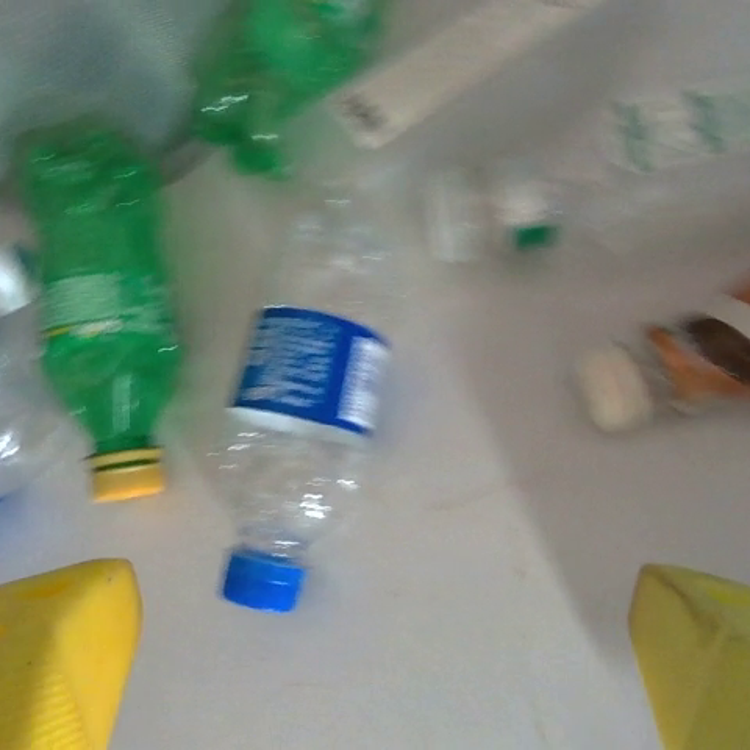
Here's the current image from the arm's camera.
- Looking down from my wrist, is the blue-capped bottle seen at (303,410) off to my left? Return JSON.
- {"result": true}
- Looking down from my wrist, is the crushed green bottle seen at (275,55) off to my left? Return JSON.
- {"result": true}
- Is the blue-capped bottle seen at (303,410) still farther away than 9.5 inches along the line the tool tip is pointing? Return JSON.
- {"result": false}
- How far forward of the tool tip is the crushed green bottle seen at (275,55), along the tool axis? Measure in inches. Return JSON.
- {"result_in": 10.2}
